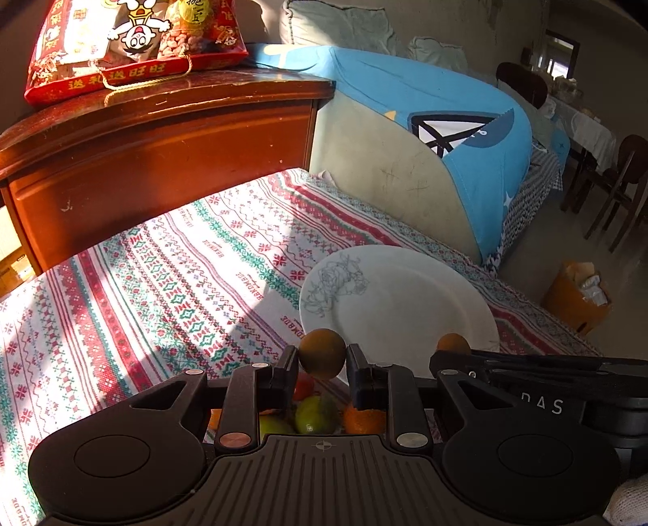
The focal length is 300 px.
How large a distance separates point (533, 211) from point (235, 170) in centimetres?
99.7

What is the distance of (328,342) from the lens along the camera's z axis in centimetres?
14.6

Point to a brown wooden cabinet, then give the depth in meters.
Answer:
(162,154), 0.291 meters

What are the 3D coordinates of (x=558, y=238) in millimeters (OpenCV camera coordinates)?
(1366, -241, 1373)

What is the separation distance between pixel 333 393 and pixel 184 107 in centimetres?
31.9

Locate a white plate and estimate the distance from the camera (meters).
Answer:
[405, 300], 0.303 meters

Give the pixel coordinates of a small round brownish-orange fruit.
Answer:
[322, 353]

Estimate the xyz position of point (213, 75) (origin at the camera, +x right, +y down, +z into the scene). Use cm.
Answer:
(-16.7, -30.4, 35.2)

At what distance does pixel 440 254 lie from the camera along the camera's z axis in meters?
0.359

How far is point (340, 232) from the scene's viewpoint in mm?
377

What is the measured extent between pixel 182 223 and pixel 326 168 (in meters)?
0.256

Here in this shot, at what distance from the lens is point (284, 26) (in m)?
0.487

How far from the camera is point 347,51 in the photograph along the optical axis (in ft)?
1.195

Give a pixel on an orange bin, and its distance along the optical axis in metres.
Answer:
[575,300], 0.540 metres

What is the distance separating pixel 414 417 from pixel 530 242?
1.525 meters

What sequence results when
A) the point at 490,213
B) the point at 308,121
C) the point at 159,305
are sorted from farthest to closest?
the point at 308,121 > the point at 490,213 > the point at 159,305

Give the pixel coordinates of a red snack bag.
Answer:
(134,41)

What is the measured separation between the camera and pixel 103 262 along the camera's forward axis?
10.53 inches

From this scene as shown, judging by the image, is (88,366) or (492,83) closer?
(88,366)

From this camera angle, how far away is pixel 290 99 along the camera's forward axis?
35.8 centimetres

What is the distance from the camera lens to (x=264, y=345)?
0.803 feet

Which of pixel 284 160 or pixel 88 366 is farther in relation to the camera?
pixel 284 160
